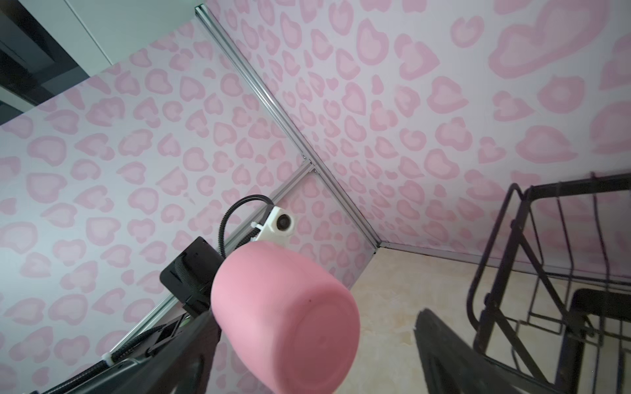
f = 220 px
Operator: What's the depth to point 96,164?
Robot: roughly 576mm
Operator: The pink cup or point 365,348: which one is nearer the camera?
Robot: the pink cup
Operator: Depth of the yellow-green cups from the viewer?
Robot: no yellow-green cups visible
